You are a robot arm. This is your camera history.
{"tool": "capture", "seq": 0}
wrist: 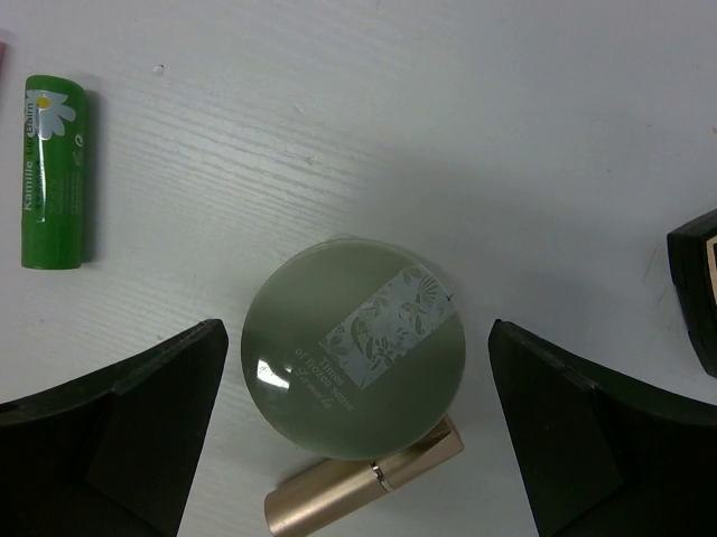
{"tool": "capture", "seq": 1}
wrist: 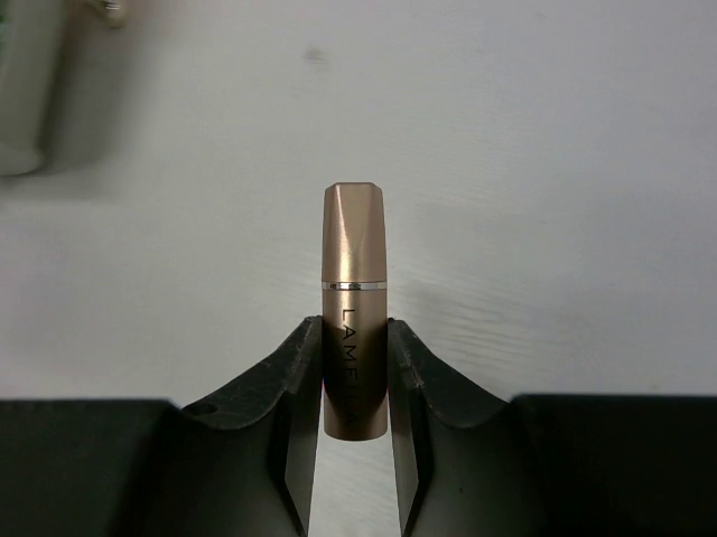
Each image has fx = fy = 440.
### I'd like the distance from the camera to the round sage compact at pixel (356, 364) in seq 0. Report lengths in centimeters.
14.7 cm

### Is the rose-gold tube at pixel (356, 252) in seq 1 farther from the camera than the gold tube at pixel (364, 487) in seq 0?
no

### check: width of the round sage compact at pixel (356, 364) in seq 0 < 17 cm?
yes

